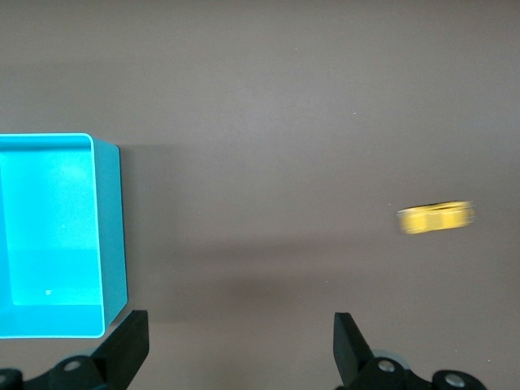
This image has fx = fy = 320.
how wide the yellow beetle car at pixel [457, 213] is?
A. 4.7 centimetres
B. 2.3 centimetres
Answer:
A
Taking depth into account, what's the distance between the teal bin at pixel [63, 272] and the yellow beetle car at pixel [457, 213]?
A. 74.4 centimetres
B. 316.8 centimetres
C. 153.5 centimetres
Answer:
A
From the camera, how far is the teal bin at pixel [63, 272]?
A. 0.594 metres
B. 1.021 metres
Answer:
A
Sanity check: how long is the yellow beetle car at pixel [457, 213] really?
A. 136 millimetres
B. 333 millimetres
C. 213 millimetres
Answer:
A
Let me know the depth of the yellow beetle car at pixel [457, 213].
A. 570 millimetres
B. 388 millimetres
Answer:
A
